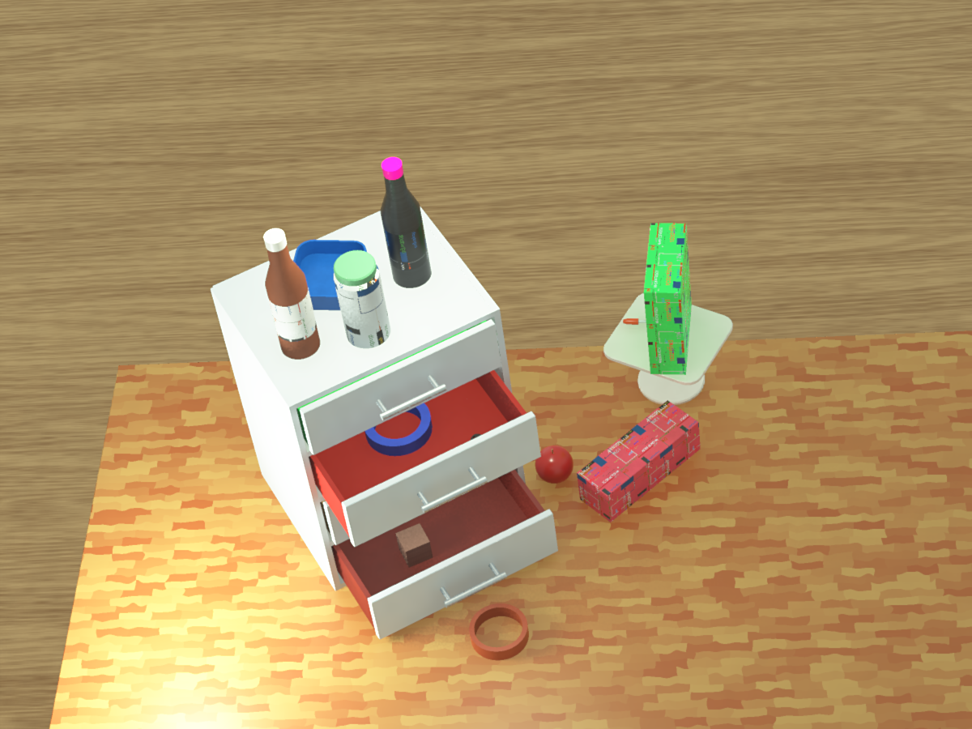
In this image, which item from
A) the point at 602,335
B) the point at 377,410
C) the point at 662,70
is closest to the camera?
the point at 377,410

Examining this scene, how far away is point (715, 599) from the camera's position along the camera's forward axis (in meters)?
3.749

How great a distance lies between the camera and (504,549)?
12.328 feet

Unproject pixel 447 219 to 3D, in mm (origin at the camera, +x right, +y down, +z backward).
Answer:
(-87, -329, -5432)

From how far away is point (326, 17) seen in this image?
19.535ft

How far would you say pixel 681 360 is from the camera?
389.0 centimetres

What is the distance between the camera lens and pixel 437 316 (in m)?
3.595

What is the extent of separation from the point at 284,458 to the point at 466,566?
33.0 centimetres

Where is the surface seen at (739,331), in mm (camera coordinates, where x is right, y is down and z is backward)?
(541, -70, -5110)

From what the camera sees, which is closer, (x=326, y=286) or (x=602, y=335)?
(x=326, y=286)

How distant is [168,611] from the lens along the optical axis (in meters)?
3.848

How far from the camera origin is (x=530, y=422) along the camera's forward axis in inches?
142.15

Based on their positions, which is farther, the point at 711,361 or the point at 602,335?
the point at 602,335

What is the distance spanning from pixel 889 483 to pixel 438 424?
29.20 inches

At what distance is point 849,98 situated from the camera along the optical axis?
5.557m

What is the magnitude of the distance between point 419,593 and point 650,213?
1.852 meters

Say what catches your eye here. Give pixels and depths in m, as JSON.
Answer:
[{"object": "bottle", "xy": [403, 229], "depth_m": 3.546}, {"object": "jar", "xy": [361, 299], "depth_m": 3.479}]

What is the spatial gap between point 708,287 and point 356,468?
1.687 meters
